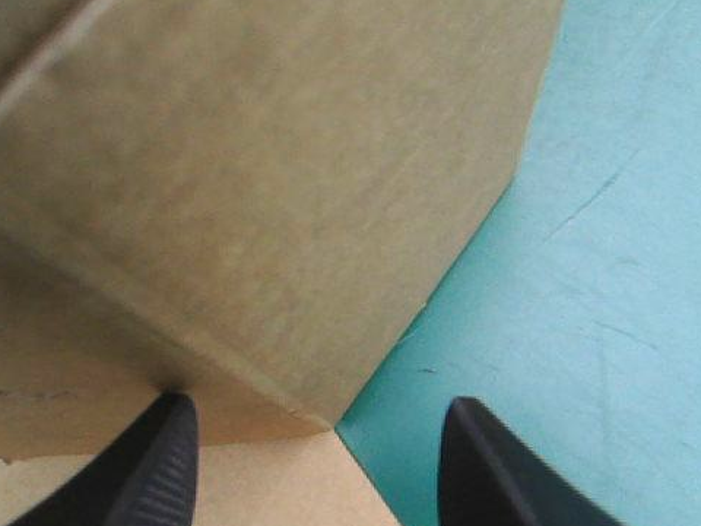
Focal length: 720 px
[request] From this vantage point, how far off is the point at column 341, row 260 (inches)?
[reply] 5
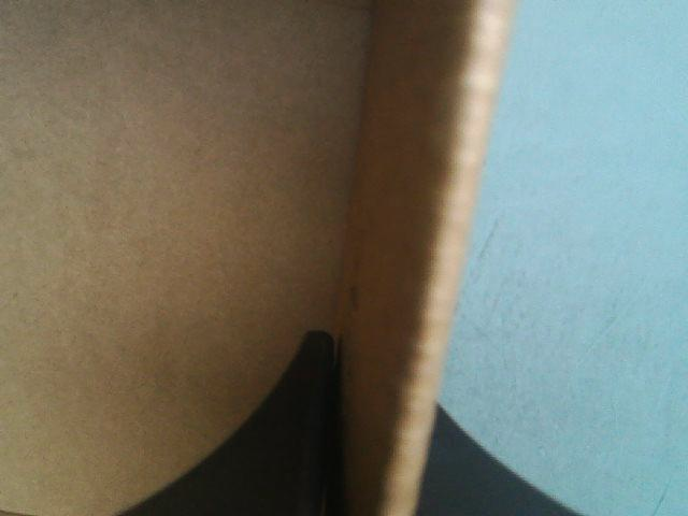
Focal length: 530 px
[request] From this vantage point, how far off is the point at column 247, row 259 (inches)?
[reply] 7
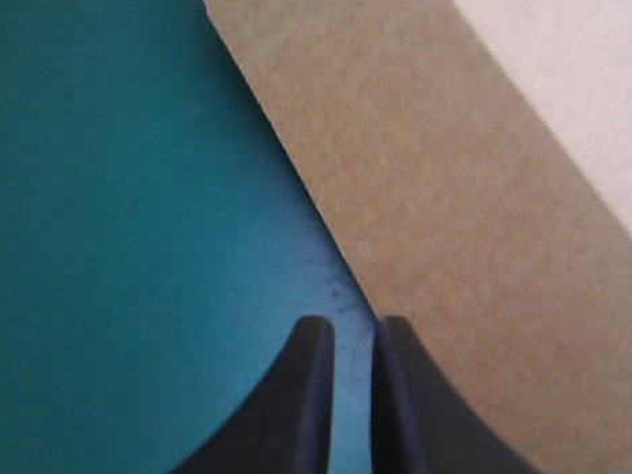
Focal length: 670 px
[request] From this vantage point, how far off is the point at column 40, row 273 (inches)?
[reply] 13
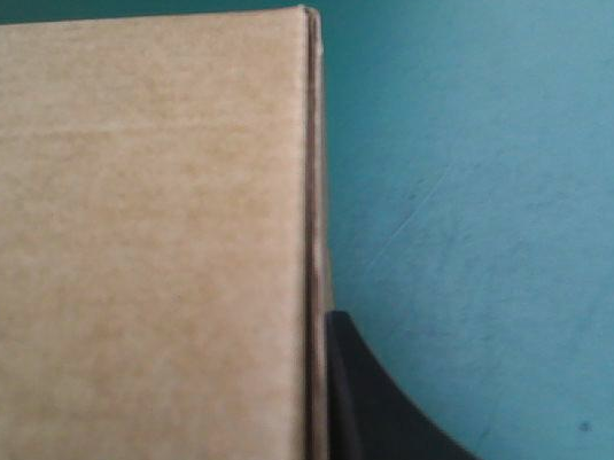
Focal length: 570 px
[request] From this vantage point, how far off is the point at column 257, row 366 (inches)?
[reply] 3
